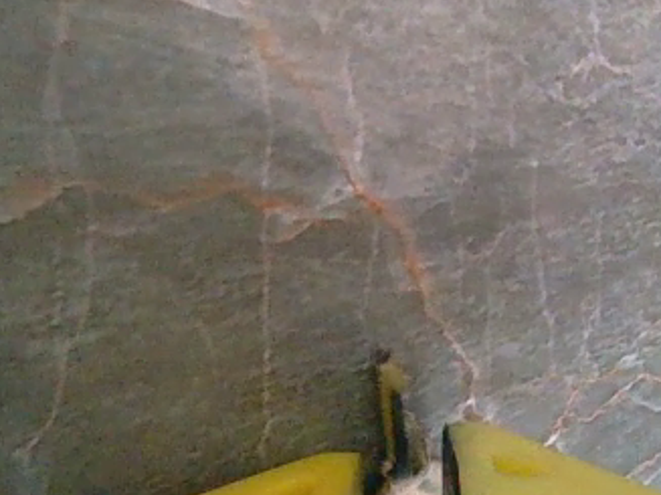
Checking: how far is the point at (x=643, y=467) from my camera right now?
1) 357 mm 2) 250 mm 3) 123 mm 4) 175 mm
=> 3)
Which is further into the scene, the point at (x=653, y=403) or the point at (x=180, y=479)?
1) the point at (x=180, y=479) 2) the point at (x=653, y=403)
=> 2)
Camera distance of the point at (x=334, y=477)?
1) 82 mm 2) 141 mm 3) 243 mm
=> 1)
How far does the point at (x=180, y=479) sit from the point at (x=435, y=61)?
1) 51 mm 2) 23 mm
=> 1)
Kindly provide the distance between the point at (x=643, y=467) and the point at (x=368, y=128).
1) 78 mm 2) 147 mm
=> 1)
